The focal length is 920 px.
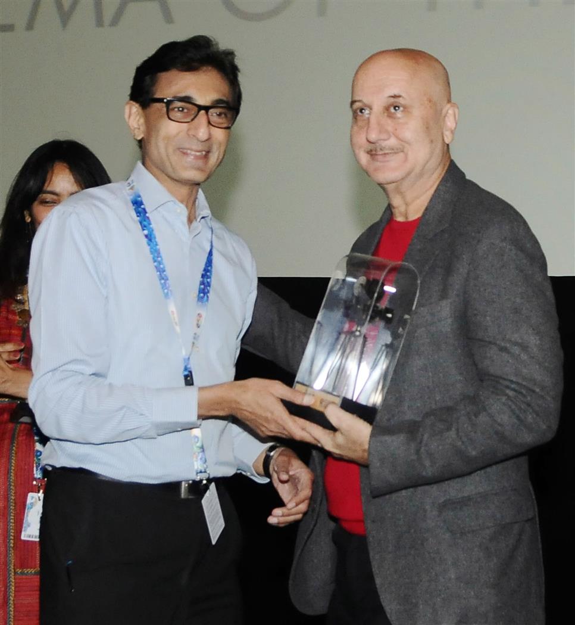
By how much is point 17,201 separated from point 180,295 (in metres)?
1.06

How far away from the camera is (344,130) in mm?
3619

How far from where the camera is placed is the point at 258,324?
7.87 feet

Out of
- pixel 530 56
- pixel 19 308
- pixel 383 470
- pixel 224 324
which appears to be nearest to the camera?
pixel 383 470

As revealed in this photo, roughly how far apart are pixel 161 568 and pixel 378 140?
3.38ft

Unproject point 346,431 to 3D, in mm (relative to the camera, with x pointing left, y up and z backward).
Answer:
(-114, -232, -1804)

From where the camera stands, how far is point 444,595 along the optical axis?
5.92 ft

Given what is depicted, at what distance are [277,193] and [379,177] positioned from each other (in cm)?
170

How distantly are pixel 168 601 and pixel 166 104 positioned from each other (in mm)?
1100

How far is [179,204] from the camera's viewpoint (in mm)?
2125

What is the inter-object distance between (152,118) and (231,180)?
1643mm

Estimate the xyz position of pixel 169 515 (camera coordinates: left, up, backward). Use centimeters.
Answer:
(25, -43, -195)

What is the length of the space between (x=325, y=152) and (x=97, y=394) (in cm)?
203

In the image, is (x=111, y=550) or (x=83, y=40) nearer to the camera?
(x=111, y=550)

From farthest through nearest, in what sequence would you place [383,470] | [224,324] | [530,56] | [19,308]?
[530,56] → [19,308] → [224,324] → [383,470]

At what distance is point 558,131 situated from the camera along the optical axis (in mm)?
3350

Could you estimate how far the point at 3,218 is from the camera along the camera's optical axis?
2.91m

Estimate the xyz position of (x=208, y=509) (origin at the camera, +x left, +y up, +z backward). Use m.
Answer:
(0.17, -0.43, -2.01)

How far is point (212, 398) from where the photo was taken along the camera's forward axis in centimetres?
191

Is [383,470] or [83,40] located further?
[83,40]

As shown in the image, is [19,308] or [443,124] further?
[19,308]

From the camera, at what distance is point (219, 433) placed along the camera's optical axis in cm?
208

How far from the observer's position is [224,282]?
2.20 metres
